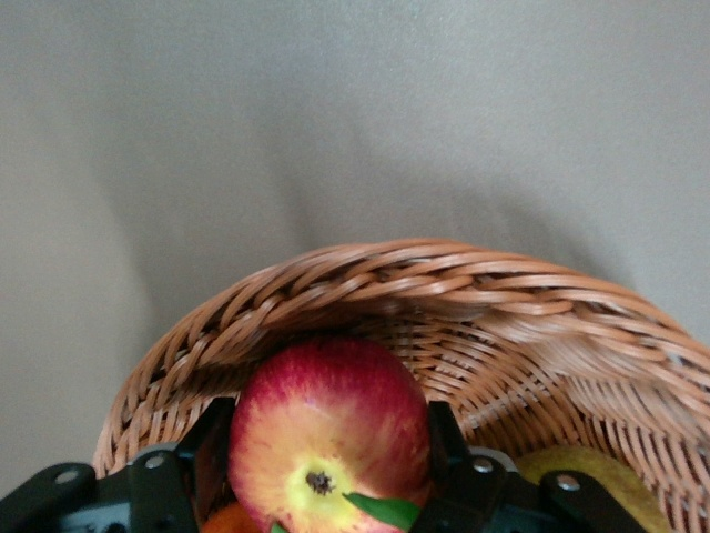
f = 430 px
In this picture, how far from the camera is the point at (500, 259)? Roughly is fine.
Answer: 12 centimetres
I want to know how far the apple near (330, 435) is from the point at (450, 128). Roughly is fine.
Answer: 12 centimetres
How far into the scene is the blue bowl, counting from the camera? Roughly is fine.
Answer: Can't see any blue bowl
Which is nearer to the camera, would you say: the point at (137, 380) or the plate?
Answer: No plate visible
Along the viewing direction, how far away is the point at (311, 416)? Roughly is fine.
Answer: 12 centimetres
